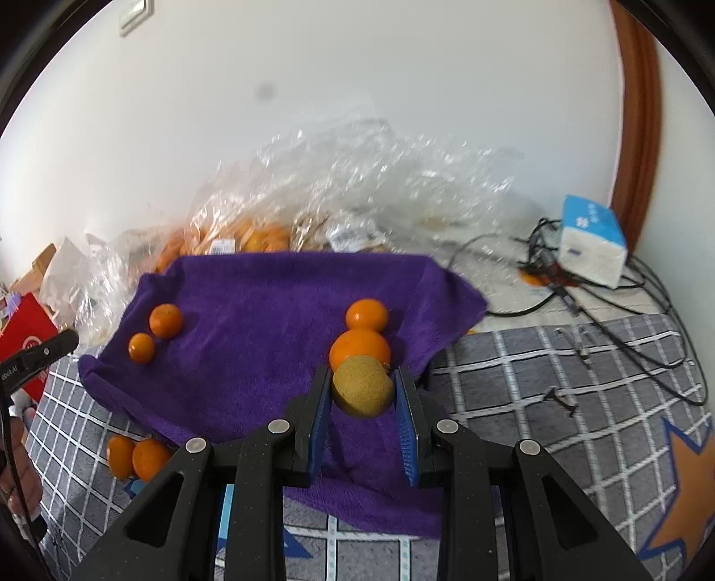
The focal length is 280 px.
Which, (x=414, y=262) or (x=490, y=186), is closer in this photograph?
(x=414, y=262)

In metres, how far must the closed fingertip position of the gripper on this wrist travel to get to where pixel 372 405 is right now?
0.029

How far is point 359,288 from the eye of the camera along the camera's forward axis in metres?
0.263

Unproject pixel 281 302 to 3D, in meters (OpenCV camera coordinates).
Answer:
(-0.083, -0.002, 0.270)

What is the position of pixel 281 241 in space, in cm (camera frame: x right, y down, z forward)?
(-10.2, -7.8, 32.7)

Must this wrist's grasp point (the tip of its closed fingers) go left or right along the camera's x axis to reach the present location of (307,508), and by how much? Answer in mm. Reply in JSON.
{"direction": "left", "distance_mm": 36}

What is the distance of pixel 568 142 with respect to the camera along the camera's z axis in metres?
0.275

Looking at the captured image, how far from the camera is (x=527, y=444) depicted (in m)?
0.063

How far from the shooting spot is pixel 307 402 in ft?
0.297

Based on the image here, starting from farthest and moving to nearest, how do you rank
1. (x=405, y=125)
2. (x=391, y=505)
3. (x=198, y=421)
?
(x=405, y=125) > (x=198, y=421) > (x=391, y=505)

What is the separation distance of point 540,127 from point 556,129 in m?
0.030

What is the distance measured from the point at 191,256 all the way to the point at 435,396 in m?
0.331

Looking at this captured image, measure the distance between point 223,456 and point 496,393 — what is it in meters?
0.177

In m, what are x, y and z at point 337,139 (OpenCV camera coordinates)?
(-0.034, -0.216, 0.314)

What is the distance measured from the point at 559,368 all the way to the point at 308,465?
0.647ft

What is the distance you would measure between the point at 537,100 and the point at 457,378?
386mm

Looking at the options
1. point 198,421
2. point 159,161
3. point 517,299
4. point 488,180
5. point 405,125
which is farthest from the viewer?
point 159,161

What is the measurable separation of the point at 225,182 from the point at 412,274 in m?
0.282

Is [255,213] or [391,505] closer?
[391,505]

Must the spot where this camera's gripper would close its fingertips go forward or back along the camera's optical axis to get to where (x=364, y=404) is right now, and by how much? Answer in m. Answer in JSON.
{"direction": "back", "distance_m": 0.029}

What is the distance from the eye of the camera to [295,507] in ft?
0.440

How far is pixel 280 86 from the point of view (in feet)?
0.902

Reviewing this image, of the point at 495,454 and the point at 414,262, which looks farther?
the point at 414,262

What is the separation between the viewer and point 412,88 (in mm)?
271

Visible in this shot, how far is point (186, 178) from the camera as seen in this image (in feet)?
1.202

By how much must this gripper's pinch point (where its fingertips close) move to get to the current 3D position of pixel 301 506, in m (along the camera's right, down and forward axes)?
(-0.040, 0.089, 0.005)

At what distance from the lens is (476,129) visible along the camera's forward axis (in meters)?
0.298
